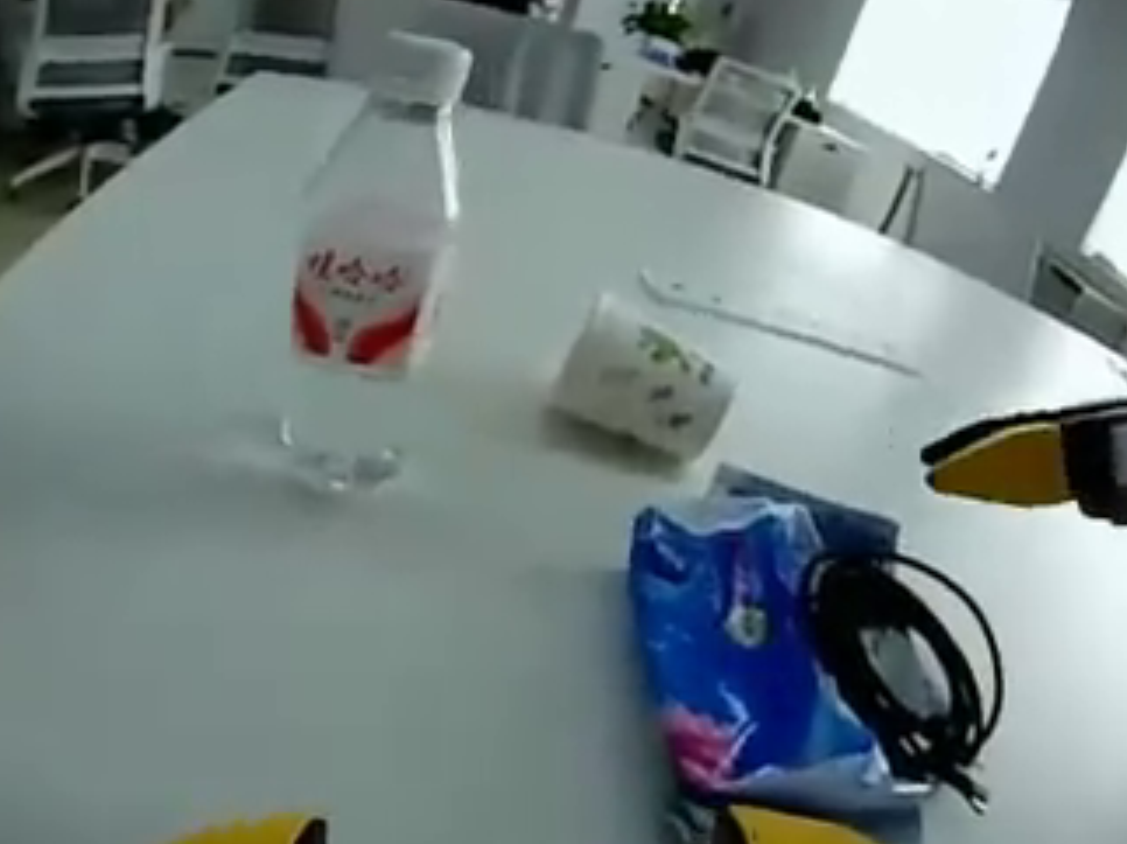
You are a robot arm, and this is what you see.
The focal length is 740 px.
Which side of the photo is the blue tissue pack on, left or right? Right
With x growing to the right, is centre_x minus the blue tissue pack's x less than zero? Yes
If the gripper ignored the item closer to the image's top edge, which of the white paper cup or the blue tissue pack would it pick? The blue tissue pack
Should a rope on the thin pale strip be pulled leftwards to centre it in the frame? Yes
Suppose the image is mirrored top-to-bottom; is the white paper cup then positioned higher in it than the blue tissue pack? No
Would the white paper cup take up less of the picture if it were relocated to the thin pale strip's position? Yes
